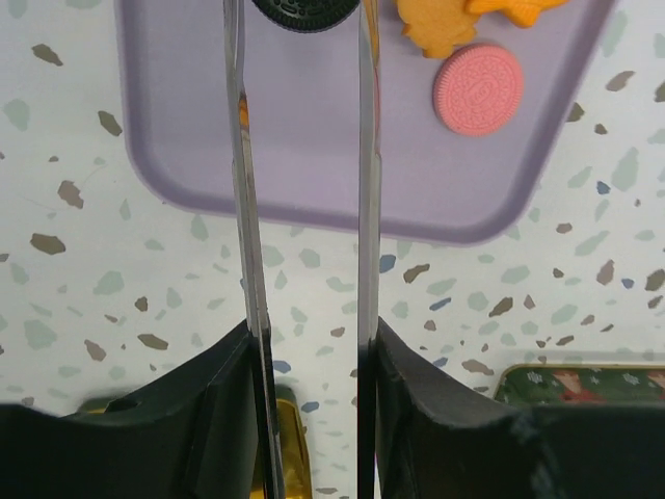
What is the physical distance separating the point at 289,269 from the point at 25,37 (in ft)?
0.574

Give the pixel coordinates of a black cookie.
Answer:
[307,11]

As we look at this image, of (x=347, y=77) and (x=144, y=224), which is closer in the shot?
(x=347, y=77)

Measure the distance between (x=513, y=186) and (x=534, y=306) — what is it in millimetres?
101

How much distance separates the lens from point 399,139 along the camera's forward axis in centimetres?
22.0

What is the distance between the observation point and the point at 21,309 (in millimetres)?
262

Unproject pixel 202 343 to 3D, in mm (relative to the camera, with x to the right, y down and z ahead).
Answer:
(-97, 64, 287)

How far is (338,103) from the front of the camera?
8.20 inches

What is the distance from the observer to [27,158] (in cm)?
21.4

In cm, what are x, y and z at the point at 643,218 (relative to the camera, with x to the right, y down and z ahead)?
(19.6, -2.2, 25.8)

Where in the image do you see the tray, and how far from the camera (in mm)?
[313, 156], 222 mm

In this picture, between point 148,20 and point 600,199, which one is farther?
point 600,199

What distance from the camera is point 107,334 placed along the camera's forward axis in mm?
277

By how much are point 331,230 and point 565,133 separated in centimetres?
14.3

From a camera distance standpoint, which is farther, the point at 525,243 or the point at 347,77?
the point at 525,243

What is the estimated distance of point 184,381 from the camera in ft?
0.275

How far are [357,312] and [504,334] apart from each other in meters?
0.115

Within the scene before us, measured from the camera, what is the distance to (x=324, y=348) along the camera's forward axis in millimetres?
297

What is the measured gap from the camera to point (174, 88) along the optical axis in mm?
200
